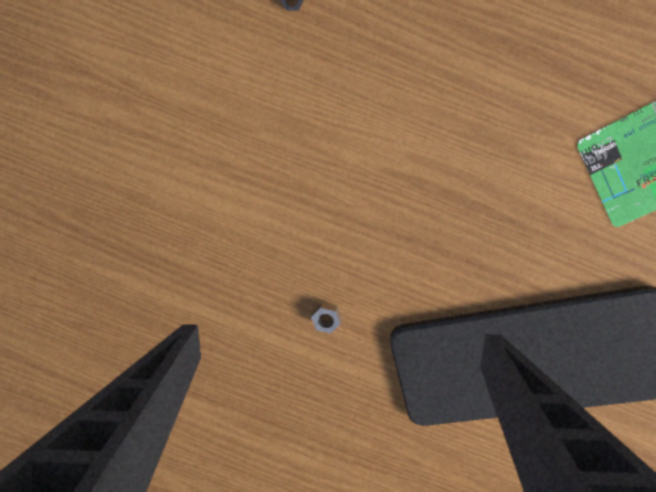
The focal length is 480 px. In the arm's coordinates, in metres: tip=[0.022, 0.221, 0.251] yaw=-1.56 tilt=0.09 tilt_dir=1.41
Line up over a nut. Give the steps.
Nut: pixel (322, 323)
Going straight down, the gripper lands at: (368, 193)
Gap right in the image ≈ -0.024 m
Gap up in the image ≈ -0.084 m
Image right, in the arm's axes = (cos(yaw), sin(yaw)) = (cos(-1.56), sin(-1.56)) = (0.011, -1.000)
Image up, in the arm's axes = (-sin(yaw), cos(yaw)) = (1.000, 0.011)
Move = gap right × image right + gap up × image up = -0.024 × (0.011, -1.000) + (-0.084) × (1.000, 0.011) = (-0.084, 0.023) m
New position = tip + move = (0.022, 0.221) + (-0.084, 0.023) = (-0.062, 0.244) m
Distance to move = √((-0.084)² + 0.023²) = 0.087 m
Lined up before moving (within 0.02 m)? 0.087 ≥ 0.02, so no
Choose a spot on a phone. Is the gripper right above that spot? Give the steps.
Phone: pixel (551, 332)
Going straight down, the gripper lands at: (368, 193)
Gap right in the image ≈ 0.111 m
Gap up in the image ≈ -0.075 m
Image right, in the arm's axes = (cos(yaw), sin(yaw)) = (cos(-1.56), sin(-1.56)) = (0.011, -1.000)
Image up, in the arm's axes = (-sin(yaw), cos(yaw)) = (1.000, 0.011)
Move = gap right × image right + gap up × image up = 0.111 × (0.011, -1.000) + (-0.075) × (1.000, 0.011) = (-0.074, -0.112) m
New position = tip + move = (0.022, 0.221) + (-0.074, -0.112) = (-0.052, 0.109) m
Distance to move = √((-0.074)² + (-0.112)²) = 0.134 m
Lined up (within 0.02 m)? 0.134 ≥ 0.02, so no
